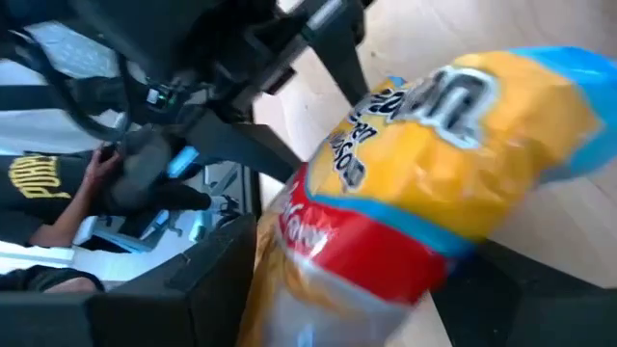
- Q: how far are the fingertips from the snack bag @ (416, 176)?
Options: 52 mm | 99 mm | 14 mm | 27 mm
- 52 mm
